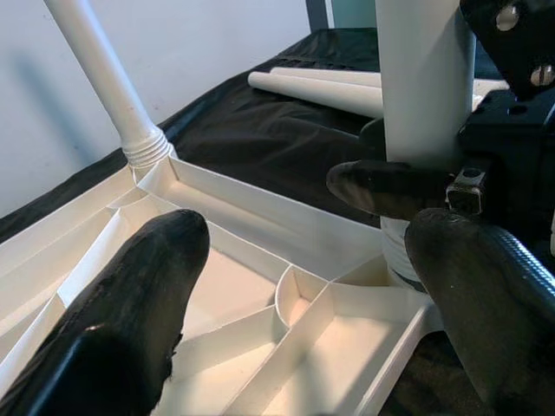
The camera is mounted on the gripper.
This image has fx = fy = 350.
**Do you think the point at [246, 354] or the point at [152, 260] is closer to the camera?**
The closer one is the point at [152, 260].

**Depth check: is the small round socket wall at [299, 295] in front of the point at [475, 20] from the camera's point of view?**
No.

**Compared with the point at [235, 191], is the point at [482, 366] farther from the camera?**
No.

**Tell me how far into the scene the point at [170, 128] sits, measured from the camera.**
44.7 centimeters, roughly.

**How far is the point at [279, 85] from where the picture was taken?**
Looks like 46.7 centimeters.

